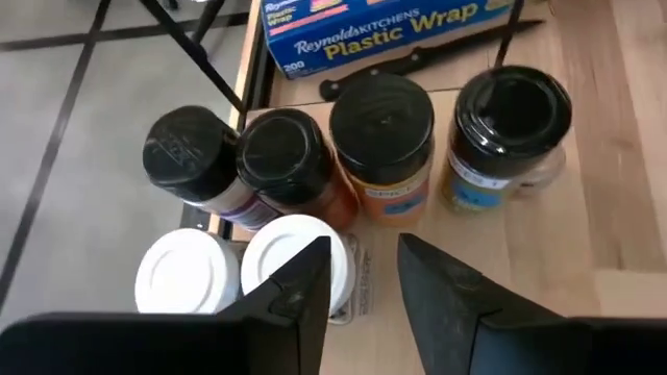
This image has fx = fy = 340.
Prompt: Side offset from my fingertips to the black-lidded jar seen at <513, 110>? Roughly is fine.
Response: 0.06 metres to the right

Prompt: Side offset from my fingertips to the white-lidded jar seen at <186, 282>? Roughly is fine.
Response: 0.07 metres to the left

Prompt: Side offset from my fingertips to the seasoning jar seen at <383, 108>? Roughly is fine.
Response: 0.01 metres to the right

Prompt: Suppose you drive the end effector forward by 0.05 metres. Would you still come up short of the white-lidded jar seen at <186, 282>?
Response: nope

Prompt: Estimate how much forward motion is left before the fingertips draw even with the seasoning jar seen at <383, 108>. Roughly is fine.
Response: 0.05 metres

Prompt: What's the image-vertical offset of the black-lidded jar seen at <513, 110> from the gripper's line in the wrist camera? Roughly is fine.
Response: 0.04 metres up

